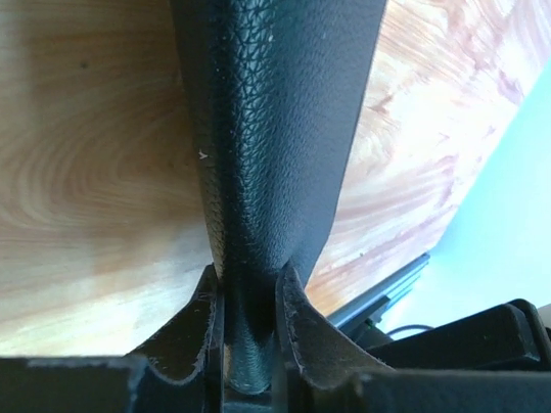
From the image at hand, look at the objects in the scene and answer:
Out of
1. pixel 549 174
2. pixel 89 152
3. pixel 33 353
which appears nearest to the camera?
pixel 89 152

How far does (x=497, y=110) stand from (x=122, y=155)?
523 mm

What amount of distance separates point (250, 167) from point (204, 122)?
0.046 feet

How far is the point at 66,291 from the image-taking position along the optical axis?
0.450ft

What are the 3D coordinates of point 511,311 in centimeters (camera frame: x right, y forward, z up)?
(8.9, 16.8, -4.0)

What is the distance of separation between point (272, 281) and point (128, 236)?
54 millimetres

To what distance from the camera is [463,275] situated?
30.27 inches

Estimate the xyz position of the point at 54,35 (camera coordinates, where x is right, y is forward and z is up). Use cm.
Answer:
(-4.8, 9.5, 3.7)

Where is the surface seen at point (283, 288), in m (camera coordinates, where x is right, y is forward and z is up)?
(0.002, 0.116, -0.022)

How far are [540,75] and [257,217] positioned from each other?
0.707 m

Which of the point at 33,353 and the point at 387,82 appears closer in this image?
the point at 33,353

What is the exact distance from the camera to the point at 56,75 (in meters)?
0.100

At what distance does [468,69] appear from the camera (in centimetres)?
35.4

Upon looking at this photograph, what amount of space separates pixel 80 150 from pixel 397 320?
79.4 cm

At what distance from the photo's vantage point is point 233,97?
0.084 meters

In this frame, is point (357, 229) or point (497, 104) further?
point (497, 104)

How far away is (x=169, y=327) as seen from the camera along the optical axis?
9.0 cm

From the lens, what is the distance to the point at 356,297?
502mm

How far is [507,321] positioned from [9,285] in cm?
16.9

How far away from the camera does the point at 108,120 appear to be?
0.385 ft

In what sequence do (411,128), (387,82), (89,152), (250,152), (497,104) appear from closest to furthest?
(250,152), (89,152), (387,82), (411,128), (497,104)

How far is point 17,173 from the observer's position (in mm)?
104

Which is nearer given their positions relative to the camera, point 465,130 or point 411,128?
point 411,128
